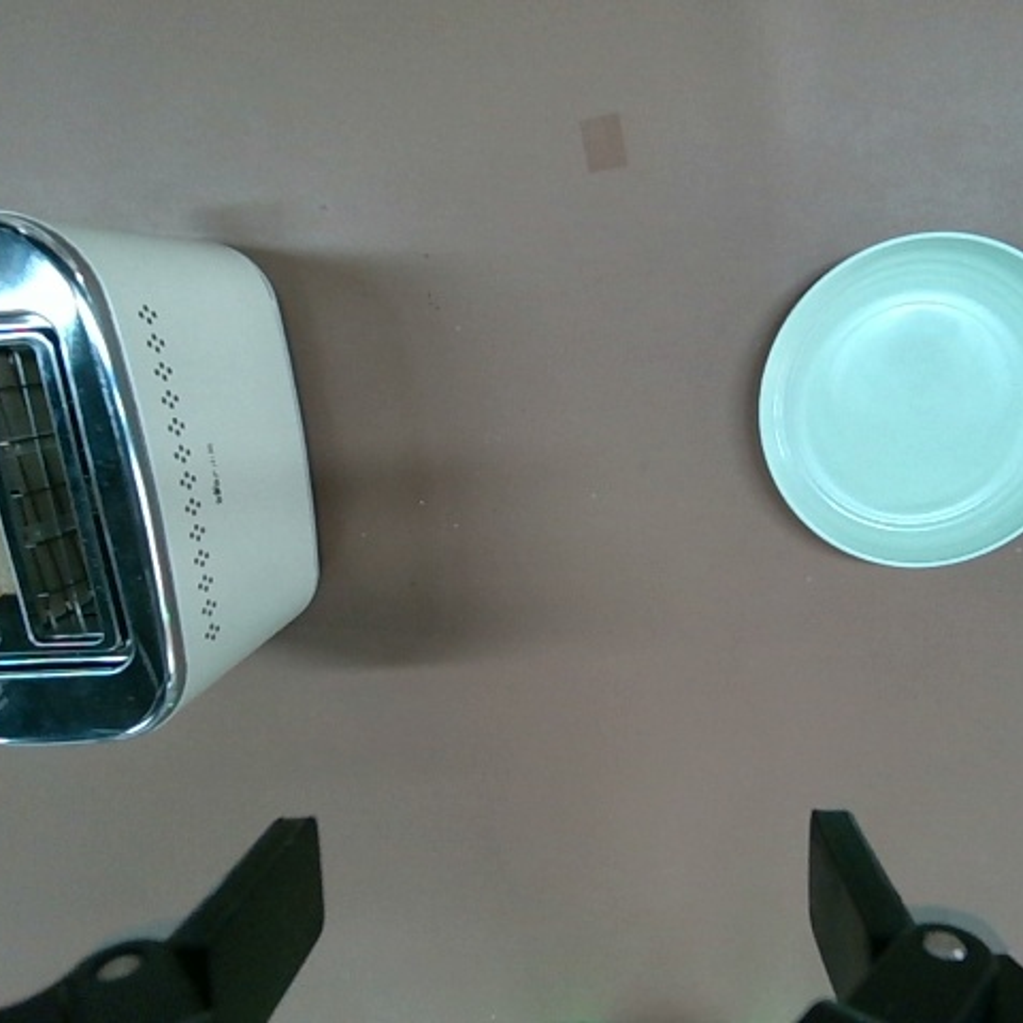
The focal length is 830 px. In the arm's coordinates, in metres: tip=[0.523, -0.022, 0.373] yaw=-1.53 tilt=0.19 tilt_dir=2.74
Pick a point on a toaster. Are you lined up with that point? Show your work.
Toaster: at (126, 533)
Going straight down, the gripper lands at: (654, 464)
Offset right in the image: about -0.234 m
Offset up in the image: about 0.004 m
Image right, in the arm's axes = (cos(yaw), sin(yaw)) = (cos(-1.53), sin(-1.53)) = (0.041, -0.999)
Image up, in the arm's axes = (-sin(yaw), cos(yaw)) = (0.999, 0.041)
Move = offset right * image right + offset up * image up = -0.234 * (0.041, -0.999) + 0.004 * (0.999, 0.041) = (-0.006, 0.234) m
New position = tip + move = (0.523, -0.022) + (-0.006, 0.234) = (0.517, 0.212) m
Distance to move = sqrt((-0.006)^2 + 0.234^2) = 0.234 m
Lined up (within 0.02 m)? 0.234 >= 0.02, so no
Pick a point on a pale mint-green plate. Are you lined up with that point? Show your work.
Pale mint-green plate: at (930, 399)
Going straight down, the gripper lands at: (654, 464)
Offset right in the image: about 0.170 m
Offset up in the image: about 0.040 m
Image right, in the arm's axes = (cos(yaw), sin(yaw)) = (cos(-1.53), sin(-1.53)) = (0.041, -0.999)
Image up, in the arm's axes = (-sin(yaw), cos(yaw)) = (0.999, 0.041)
Move = offset right * image right + offset up * image up = 0.170 * (0.041, -0.999) + 0.040 * (0.999, 0.041) = (0.047, -0.168) m
New position = tip + move = (0.523, -0.022) + (0.047, -0.168) = (0.570, -0.190) m
Distance to move = sqrt(0.047^2 + (-0.168)^2) = 0.174 m
Lined up (within 0.02 m)? 0.174 >= 0.02, so no
